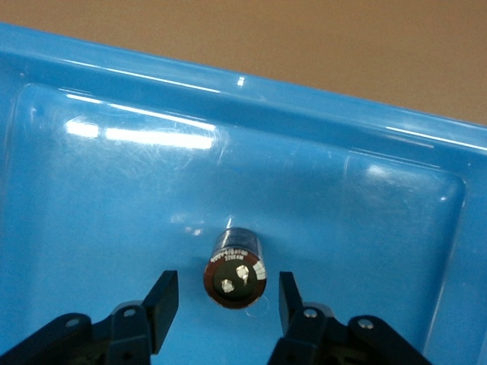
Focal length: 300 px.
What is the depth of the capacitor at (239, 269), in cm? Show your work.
True span ≈ 2.8 cm
Opposite edges: (211, 257), (266, 281)
Apparent span = √((266 - 211)² + (281 - 257)²) = 60 px
Depth = focal length × true span / apparent span = 300 × 2.8 / 60 = 14.0 cm
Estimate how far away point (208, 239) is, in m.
0.19
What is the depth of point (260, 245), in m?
0.18
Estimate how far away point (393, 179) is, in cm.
18.3
